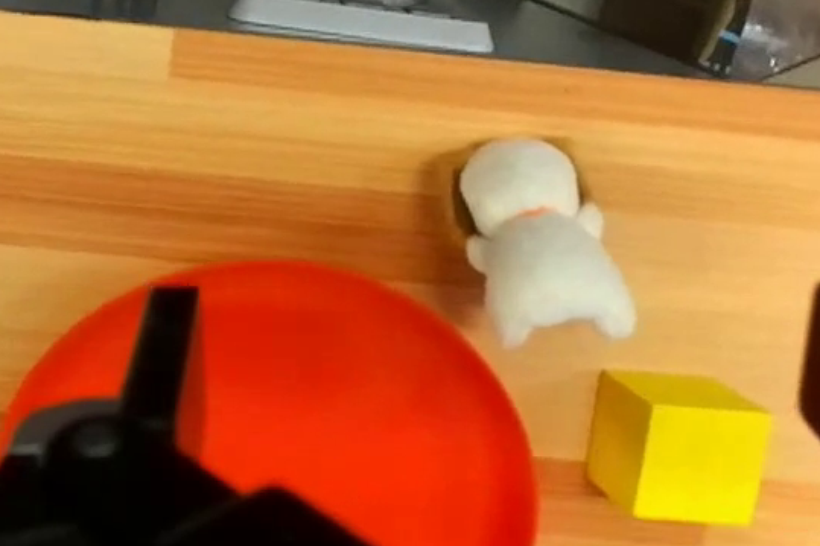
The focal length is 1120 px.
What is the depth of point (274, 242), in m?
0.374
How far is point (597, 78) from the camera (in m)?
0.363
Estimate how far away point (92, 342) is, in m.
0.368
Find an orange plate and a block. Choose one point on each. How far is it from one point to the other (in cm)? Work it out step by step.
Orange plate: at (358, 415), depth ≈ 38.8 cm
Block: at (676, 457), depth ≈ 36.7 cm
Gap across the image ≈ 10.4 cm
Depth gap = 38.8 − 36.7 = 2.1 cm
Total distance = √(gap across the image² + depth gap²) = √(10.4² + 2.1²) = 10.6 cm
